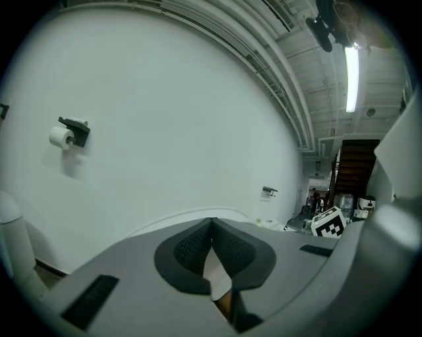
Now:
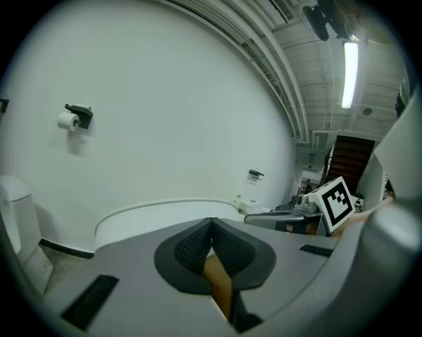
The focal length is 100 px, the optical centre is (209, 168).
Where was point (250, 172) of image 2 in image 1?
[264, 189]
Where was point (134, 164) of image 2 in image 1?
[139, 191]
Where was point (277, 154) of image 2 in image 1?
[286, 166]
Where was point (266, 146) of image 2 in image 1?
[277, 160]
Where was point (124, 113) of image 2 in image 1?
[126, 130]
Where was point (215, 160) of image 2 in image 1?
[229, 181]
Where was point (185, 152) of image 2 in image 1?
[198, 174]
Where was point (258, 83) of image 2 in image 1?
[264, 95]
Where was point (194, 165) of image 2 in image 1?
[207, 188]
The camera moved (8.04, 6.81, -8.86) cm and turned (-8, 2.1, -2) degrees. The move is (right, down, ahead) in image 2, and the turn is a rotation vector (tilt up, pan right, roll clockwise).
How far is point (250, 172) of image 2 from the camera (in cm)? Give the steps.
Same point in image 1: (264, 189)
Lens distortion: too large to triangulate
Depth by eye: about 126.2 cm
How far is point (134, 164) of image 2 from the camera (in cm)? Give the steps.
Same point in image 1: (139, 191)
Lens distortion: too large to triangulate
Depth by eye: about 54.4 cm
